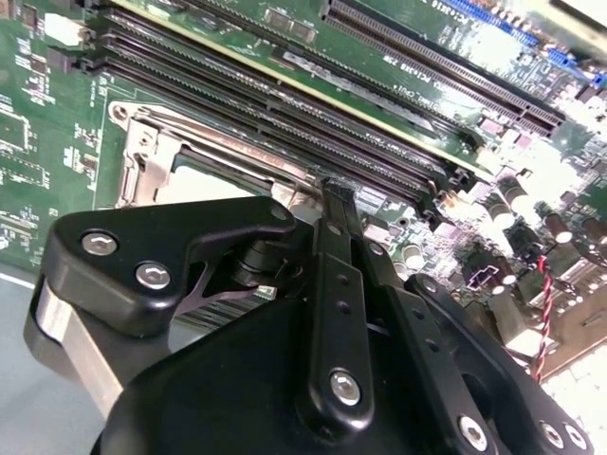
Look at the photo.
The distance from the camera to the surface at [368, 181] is 15.4 centimeters.
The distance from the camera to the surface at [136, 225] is 8.2 centimeters.
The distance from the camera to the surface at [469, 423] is 6.6 centimeters.
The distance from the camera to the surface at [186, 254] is 8.2 centimeters.
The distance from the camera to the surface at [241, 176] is 15.7 centimeters.
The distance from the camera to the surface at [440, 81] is 12.2 centimeters.
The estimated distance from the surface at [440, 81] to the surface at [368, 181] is 4.7 centimeters.
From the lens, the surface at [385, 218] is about 16.7 centimeters away.
